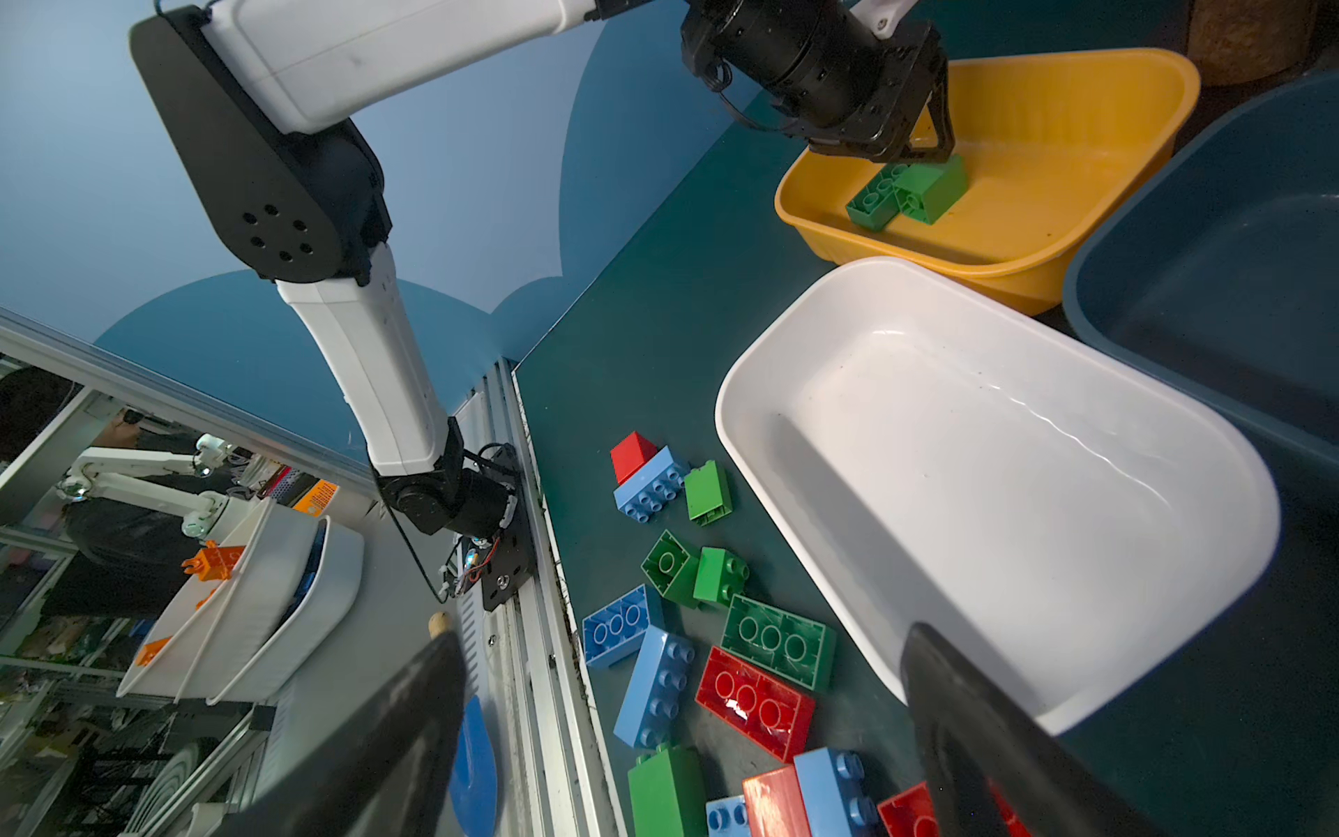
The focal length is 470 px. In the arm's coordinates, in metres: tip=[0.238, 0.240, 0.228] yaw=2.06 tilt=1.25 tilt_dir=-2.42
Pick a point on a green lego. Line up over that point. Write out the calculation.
Green lego: pixel (667, 792)
Spot straight below the gripper: (920, 744)
Error right in the picture ~ -0.135 m
Error up in the picture ~ -0.014 m
Picture right, in the arm's axes = (cos(yaw), sin(yaw)) = (cos(2.06), sin(2.06)) = (-0.470, 0.883)
Picture up, in the arm's axes = (-sin(yaw), cos(yaw)) = (-0.883, -0.470)
Move = error right * picture right + error up * picture up = -0.135 * (-0.470, 0.883) + (-0.014) * (-0.883, -0.470) = (0.076, -0.113) m
Goal = tip + move = (0.238, 0.240) + (0.076, -0.113) = (0.314, 0.127) m
Distance to move = sqrt(0.076**2 + (-0.113)**2) = 0.136 m
Lined up before the move (within 0.02 m)? 0.136 >= 0.02, so no
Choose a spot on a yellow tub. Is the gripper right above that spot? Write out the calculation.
Yellow tub: pixel (1067, 123)
Spot straight below the gripper: (920, 744)
Error right in the picture ~ 0.211 m
Error up in the picture ~ 0.316 m
Picture right, in the arm's axes = (cos(yaw), sin(yaw)) = (cos(2.06), sin(2.06)) = (-0.470, 0.883)
Picture up, in the arm's axes = (-sin(yaw), cos(yaw)) = (-0.883, -0.470)
Move = error right * picture right + error up * picture up = 0.211 * (-0.470, 0.883) + 0.316 * (-0.883, -0.470) = (-0.378, 0.038) m
Goal = tip + move = (0.238, 0.240) + (-0.378, 0.038) = (-0.140, 0.278) m
Distance to move = sqrt((-0.378)**2 + 0.038**2) = 0.380 m
Lined up (within 0.02 m)? 0.380 >= 0.02, so no
